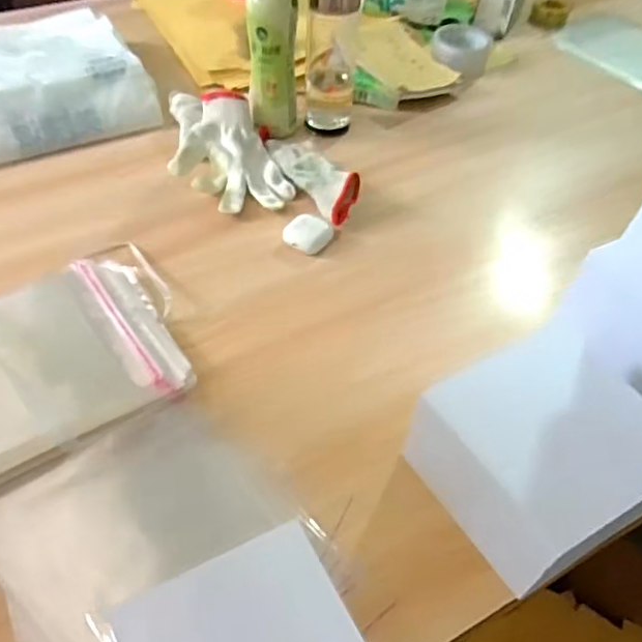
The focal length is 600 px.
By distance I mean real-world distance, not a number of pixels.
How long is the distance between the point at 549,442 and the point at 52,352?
0.426 m

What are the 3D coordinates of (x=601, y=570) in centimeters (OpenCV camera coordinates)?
(41.8, 37.5, 88.2)

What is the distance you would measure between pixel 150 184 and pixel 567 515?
0.657 metres

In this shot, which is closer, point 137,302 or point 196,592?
point 196,592

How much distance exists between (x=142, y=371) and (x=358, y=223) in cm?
31.9

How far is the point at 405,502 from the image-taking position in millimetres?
488

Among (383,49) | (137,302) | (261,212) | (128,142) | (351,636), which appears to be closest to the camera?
(351,636)

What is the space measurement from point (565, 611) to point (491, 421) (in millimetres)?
654

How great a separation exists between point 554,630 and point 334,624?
2.120 feet

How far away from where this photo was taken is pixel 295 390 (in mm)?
548

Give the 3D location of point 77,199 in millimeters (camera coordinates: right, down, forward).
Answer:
(-320, -155, 799)

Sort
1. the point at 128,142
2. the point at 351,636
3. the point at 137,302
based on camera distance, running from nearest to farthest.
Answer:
1. the point at 351,636
2. the point at 137,302
3. the point at 128,142

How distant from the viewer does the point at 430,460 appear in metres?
0.482

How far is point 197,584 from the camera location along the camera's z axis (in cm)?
41.5

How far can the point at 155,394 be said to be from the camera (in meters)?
0.533

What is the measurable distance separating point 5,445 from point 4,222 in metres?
0.386

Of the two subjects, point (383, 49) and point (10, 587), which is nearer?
point (10, 587)

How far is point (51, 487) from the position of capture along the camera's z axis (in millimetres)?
477

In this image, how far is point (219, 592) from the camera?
1.357 ft

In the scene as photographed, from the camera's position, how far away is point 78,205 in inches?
31.20

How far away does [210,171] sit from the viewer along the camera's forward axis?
2.563ft

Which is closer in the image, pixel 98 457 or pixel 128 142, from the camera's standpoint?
pixel 98 457

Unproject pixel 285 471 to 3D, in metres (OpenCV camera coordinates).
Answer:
(-0.031, 0.130, 0.505)
